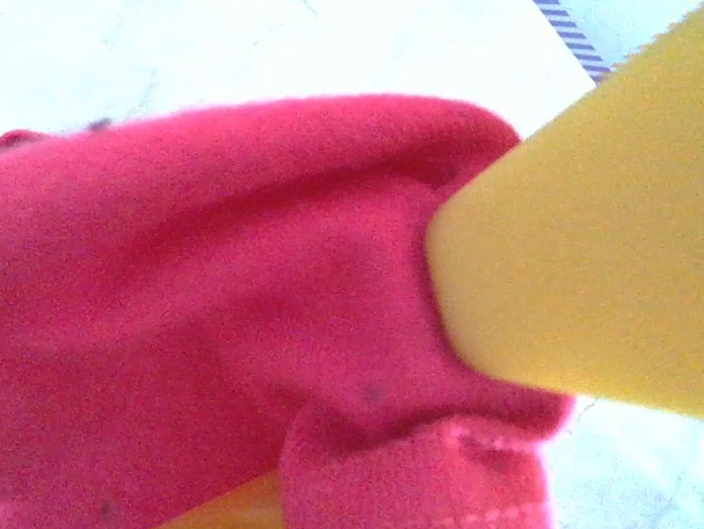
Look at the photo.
(1) What depth would a depth sensor at the camera report for the surface at (609, 459)?
Solution: I'd say 30.2 centimeters.
(2) Distance of the surface at (33, 487) from the lens?
Solution: 14.5 centimeters or so.
(3) distance camera the surface at (143, 452)
Solution: It's roughly 14.5 centimeters from the lens.
(4) distance camera the surface at (86, 98)
Solution: The depth is 21.1 centimeters.
(5) Find the depth of the surface at (67, 465).
Solution: 14.6 centimeters, roughly.
(6) Is the surface at (266, 35) less than 60 centimeters away from where the picture was taken? (Y/N)
Solution: Y
